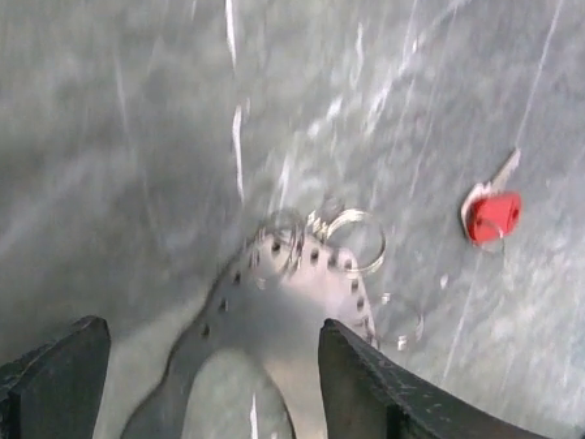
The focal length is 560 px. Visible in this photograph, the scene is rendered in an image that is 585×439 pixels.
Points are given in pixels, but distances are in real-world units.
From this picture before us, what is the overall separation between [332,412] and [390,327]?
12.5 cm

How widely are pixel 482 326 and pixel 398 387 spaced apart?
0.229 meters

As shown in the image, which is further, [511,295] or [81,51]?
[511,295]

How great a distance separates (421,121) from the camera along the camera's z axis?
0.228m

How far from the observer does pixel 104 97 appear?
0.444 ft

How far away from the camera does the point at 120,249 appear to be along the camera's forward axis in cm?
14.6

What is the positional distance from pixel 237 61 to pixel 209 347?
3.41 inches

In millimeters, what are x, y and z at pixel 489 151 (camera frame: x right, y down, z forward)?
(89, -30, 271)

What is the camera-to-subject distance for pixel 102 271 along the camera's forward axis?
0.144m

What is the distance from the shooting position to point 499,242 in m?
0.300

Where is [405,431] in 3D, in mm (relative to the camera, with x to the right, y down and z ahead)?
(15, 29, 77)

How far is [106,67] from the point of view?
0.439 feet

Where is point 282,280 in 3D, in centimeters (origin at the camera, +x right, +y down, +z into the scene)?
(-0.4, 2.1, 19.2)

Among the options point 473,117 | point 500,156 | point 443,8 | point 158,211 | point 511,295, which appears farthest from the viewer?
point 511,295

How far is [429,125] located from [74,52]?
14.7 cm

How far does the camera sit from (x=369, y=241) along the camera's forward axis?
222 millimetres

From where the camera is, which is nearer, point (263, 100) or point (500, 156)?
point (263, 100)

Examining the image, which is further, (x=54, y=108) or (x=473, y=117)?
(x=473, y=117)

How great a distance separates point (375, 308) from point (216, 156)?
0.350ft

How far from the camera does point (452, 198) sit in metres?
0.258

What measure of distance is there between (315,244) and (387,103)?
0.058m

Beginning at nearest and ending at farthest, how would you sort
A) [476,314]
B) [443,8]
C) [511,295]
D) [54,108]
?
[54,108] < [443,8] < [476,314] < [511,295]

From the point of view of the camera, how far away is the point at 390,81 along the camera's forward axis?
21.0 centimetres
